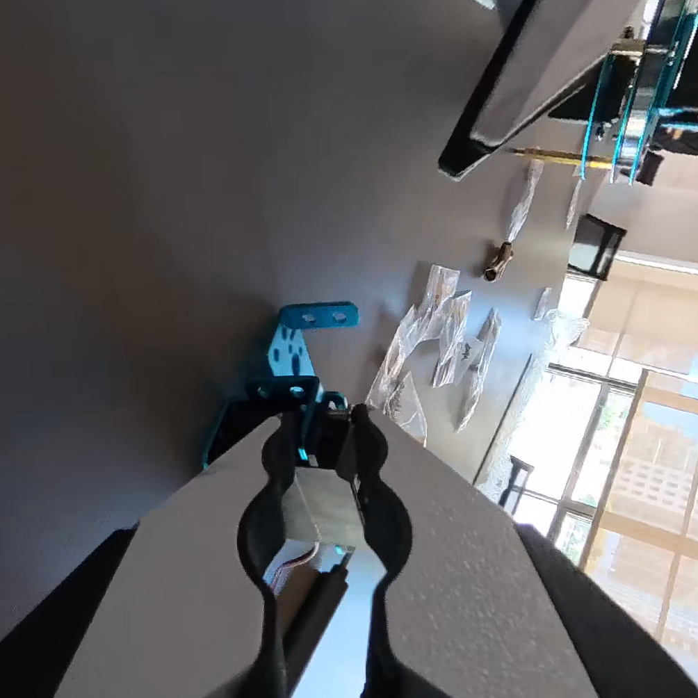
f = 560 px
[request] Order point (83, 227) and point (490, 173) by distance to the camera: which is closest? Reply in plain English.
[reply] Point (83, 227), by the look of it.
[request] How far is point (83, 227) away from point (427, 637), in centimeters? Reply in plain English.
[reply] About 9.8 cm, straight-line.
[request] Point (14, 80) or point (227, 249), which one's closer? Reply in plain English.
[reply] Point (14, 80) is in front.
